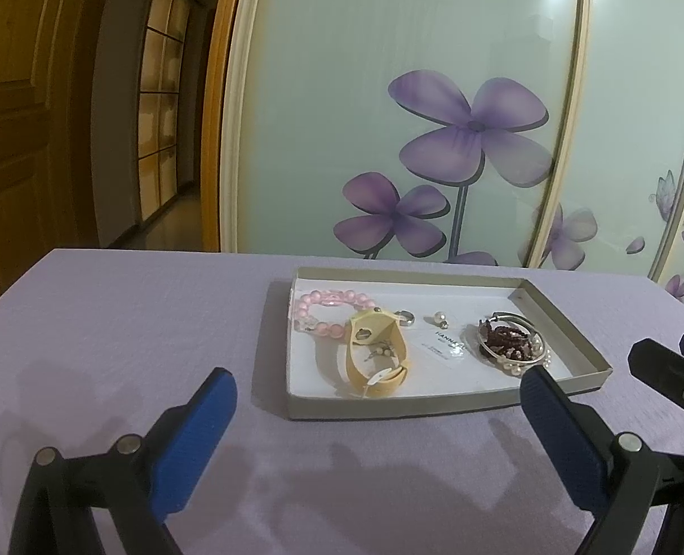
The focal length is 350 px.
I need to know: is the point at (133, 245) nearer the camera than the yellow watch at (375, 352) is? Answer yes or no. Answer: No.
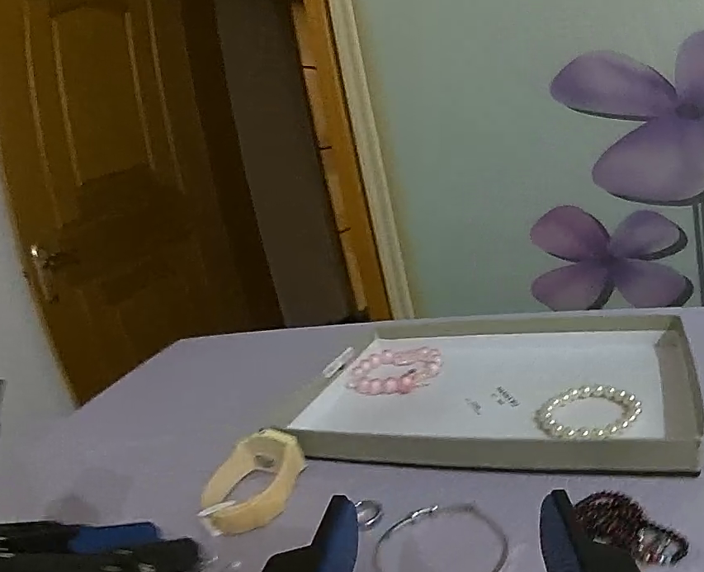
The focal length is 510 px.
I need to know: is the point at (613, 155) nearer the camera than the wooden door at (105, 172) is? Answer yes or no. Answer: Yes.
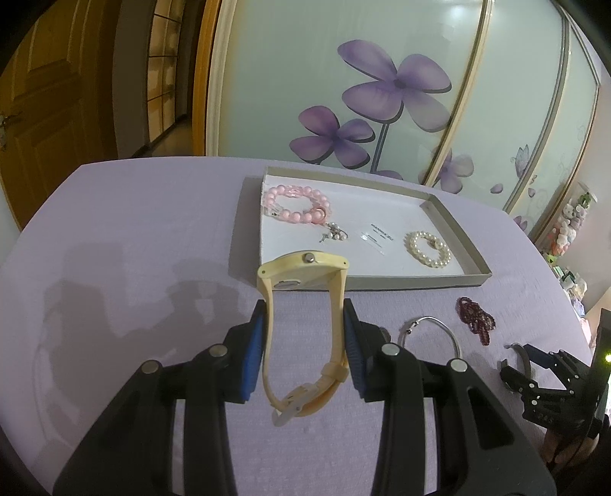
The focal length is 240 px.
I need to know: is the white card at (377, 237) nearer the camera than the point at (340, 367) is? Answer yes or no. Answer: No.
